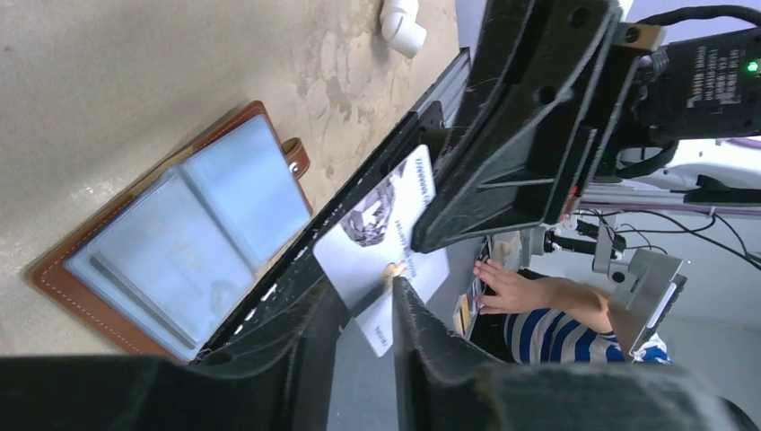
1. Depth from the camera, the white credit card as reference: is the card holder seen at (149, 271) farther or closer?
farther
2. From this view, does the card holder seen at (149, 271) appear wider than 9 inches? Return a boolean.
false
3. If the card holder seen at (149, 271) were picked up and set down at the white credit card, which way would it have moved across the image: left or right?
right
